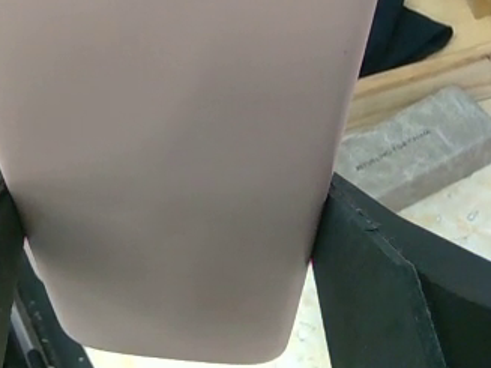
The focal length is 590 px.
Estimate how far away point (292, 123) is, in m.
0.102
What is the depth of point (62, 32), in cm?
9.3
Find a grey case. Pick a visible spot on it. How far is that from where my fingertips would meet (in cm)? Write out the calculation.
Where the fingertips would meet: pixel (175, 178), depth ≈ 14.9 cm
Grey case: pixel (416, 146), depth ≈ 47.5 cm
Forward = object depth − fingertip depth = 47.5 − 14.9 = 32.6 cm
Right of the fingertips ≈ 18.7 cm
Down from the fingertips ≈ 1.9 cm
Distance = √(forward² + right² + down²) = √(32.6² + 18.7² + 1.9²) = 37.6 cm
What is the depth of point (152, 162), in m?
0.111
